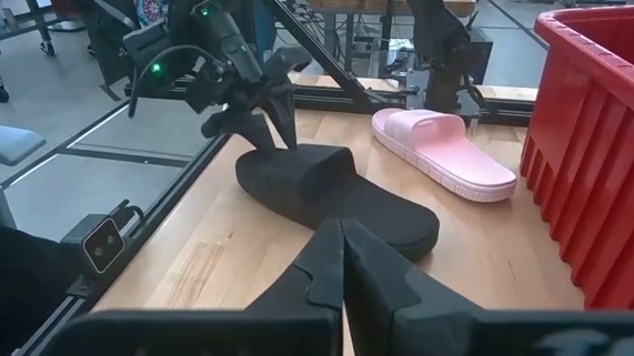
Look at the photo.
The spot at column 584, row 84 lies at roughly 13.5 inches from the camera.
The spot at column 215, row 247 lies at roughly 16.1 inches from the camera.
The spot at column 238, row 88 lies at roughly 16.6 inches from the camera.
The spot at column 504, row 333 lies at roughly 1.4 inches from the camera.
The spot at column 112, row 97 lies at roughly 117.4 inches from the camera.
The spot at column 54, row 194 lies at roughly 79.4 inches from the camera.
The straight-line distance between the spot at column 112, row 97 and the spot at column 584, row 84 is 132.0 inches.
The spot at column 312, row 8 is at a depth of 73.0 inches.
